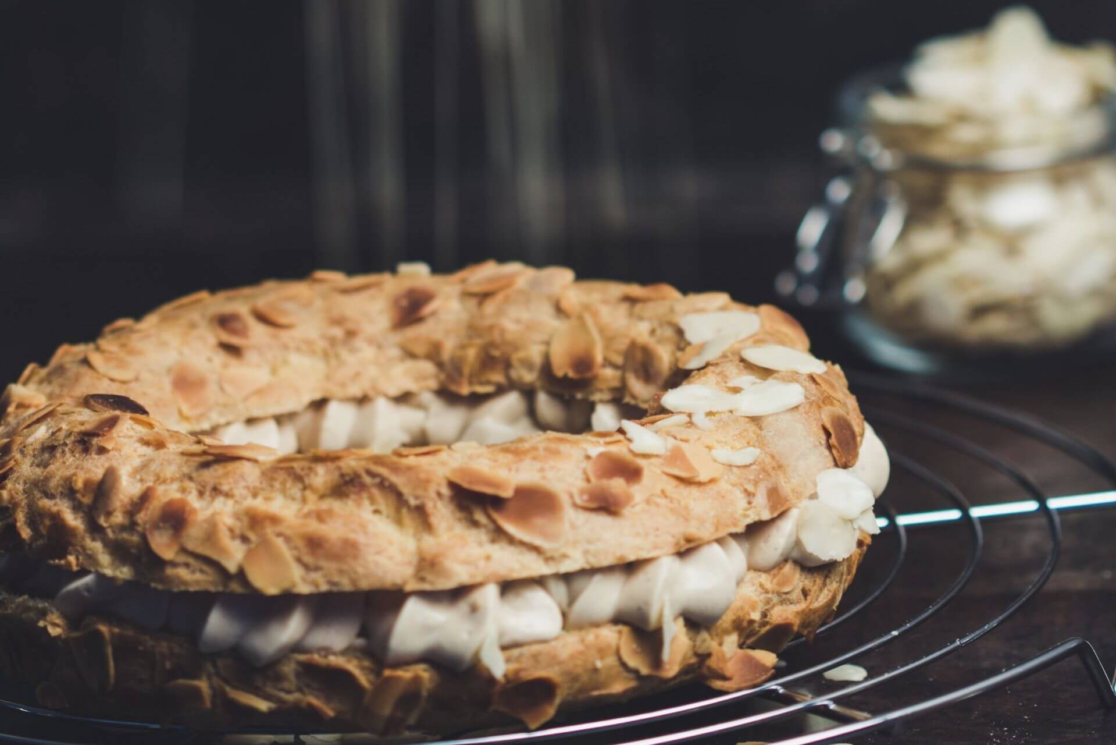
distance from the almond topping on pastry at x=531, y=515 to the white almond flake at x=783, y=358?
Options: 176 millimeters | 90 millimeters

90 millimeters

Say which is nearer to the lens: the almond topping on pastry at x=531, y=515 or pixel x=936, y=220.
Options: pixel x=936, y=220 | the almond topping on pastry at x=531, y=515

the almond topping on pastry at x=531, y=515

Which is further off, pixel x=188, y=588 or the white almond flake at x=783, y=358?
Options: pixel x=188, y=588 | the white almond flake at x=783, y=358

the white almond flake at x=783, y=358

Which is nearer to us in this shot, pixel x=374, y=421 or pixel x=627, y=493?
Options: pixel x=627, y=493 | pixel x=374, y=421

pixel x=627, y=493

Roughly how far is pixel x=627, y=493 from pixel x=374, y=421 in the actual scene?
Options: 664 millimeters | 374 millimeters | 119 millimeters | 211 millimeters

119 millimeters

